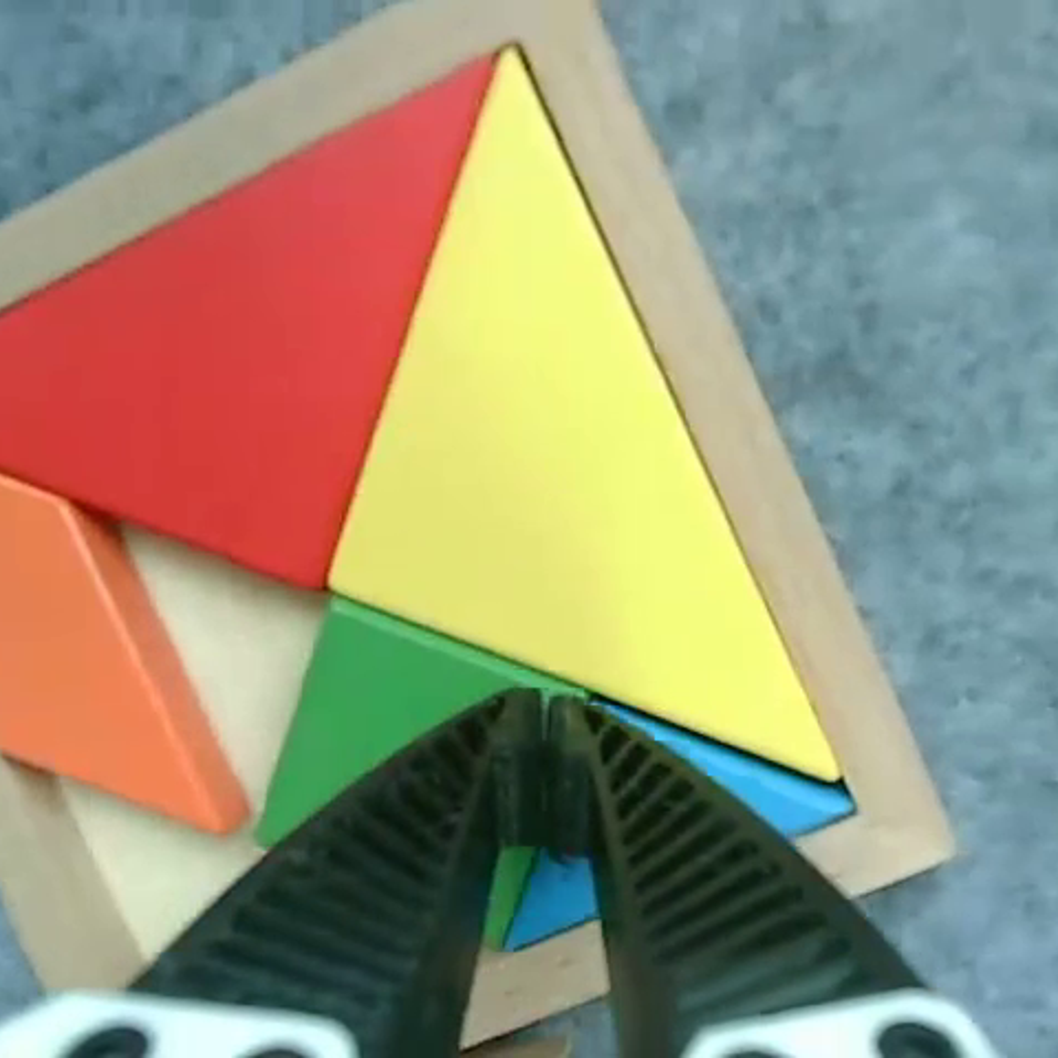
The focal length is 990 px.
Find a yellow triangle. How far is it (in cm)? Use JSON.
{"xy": [552, 488], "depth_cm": 12.2}
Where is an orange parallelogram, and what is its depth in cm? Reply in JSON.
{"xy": [58, 640], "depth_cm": 13.1}
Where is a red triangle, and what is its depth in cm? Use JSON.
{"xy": [212, 364], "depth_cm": 12.5}
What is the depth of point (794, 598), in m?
0.122
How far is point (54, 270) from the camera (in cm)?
12.7
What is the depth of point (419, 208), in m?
0.120
